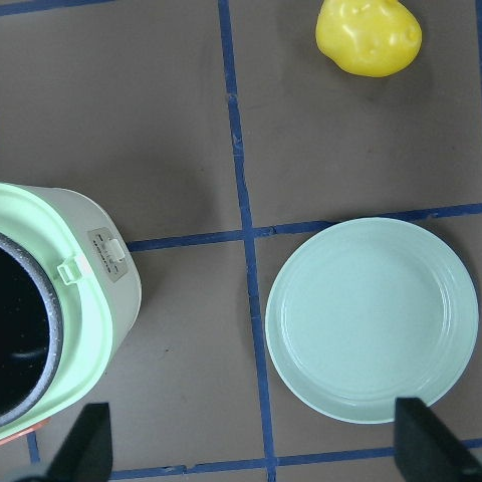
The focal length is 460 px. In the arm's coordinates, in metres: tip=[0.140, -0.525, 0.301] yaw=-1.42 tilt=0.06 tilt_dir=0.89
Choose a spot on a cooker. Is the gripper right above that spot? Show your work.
Cooker: at (2, 322)
Where the gripper would land: (241, 284)
Error right in the image ≈ -0.211 m
Error up in the image ≈ -0.023 m
Image right, in the arm's axes = (cos(yaw), sin(yaw)) = (cos(-1.42), sin(-1.42)) = (0.150, -0.989)
Image up, in the arm's axes = (-sin(yaw), cos(yaw)) = (0.989, 0.150)
Move = error right × image right + error up × image up = -0.211 × (0.150, -0.989) + (-0.023) × (0.989, 0.150) = (-0.054, 0.205) m
New position = tip + move = (0.140, -0.525) + (-0.054, 0.205) = (0.086, -0.320) m
Length of the move = √((-0.054)² + 0.205²) = 0.212 m
Lined up (within 0.02 m)? 0.212 ≥ 0.02, so no
